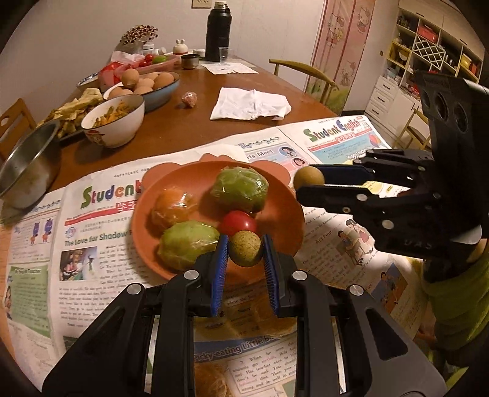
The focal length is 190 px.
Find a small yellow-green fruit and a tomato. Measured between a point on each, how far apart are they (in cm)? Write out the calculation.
Small yellow-green fruit: pixel (245, 244), depth ≈ 11.2 cm
Tomato: pixel (237, 221), depth ≈ 15.8 cm
Difference across the image ≈ 1.0 cm
Depth difference = 15.8 − 11.2 = 4.6 cm
Distance = √(difference across the image² + depth difference²) = √(1.0² + 4.6²) = 4.7 cm
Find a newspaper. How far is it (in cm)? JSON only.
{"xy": [245, 347], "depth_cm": 11.3}
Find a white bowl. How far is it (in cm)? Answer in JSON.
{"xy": [118, 132], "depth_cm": 21.6}
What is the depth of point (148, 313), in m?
0.060
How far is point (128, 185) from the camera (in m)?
0.196
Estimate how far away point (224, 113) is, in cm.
33.1
